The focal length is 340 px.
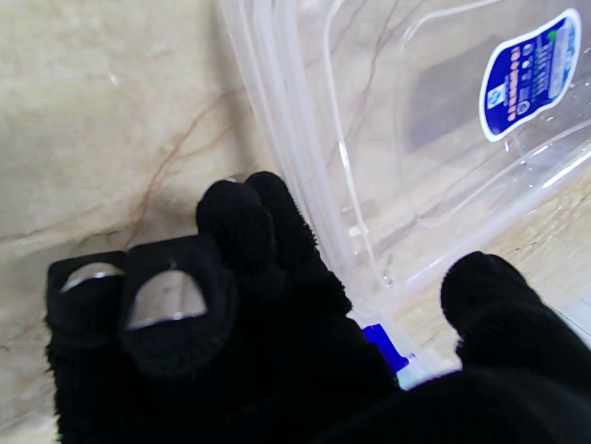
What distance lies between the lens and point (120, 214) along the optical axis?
10.8 cm

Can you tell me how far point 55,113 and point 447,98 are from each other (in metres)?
0.149

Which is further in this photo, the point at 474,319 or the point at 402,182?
the point at 402,182

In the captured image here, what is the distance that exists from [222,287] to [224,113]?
6.1cm

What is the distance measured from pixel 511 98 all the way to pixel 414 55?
0.254 ft

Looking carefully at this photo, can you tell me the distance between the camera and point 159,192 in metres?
0.110

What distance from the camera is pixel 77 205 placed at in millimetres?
99

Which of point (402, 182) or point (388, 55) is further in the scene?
point (402, 182)

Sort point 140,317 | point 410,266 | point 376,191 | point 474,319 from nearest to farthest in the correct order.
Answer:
point 140,317, point 474,319, point 376,191, point 410,266

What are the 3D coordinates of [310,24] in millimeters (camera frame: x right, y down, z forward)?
(5, -62, 105)

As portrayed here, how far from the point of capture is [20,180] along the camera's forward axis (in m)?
0.088

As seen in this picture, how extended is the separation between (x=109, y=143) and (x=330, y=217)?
0.326 ft

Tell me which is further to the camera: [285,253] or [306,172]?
[306,172]

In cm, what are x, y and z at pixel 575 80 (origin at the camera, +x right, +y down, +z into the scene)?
(15.5, -7.8, 19.5)

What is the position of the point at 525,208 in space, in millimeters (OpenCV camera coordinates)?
(173, -10, 266)

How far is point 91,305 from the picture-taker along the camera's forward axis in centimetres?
7.3

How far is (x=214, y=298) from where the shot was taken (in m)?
0.070

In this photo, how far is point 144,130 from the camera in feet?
0.319

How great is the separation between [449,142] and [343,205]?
63 millimetres

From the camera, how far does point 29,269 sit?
0.102 m

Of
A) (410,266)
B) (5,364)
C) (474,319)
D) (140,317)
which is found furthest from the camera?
(410,266)

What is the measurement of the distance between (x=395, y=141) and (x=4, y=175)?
142 millimetres

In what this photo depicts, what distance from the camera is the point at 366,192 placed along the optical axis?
0.533 feet
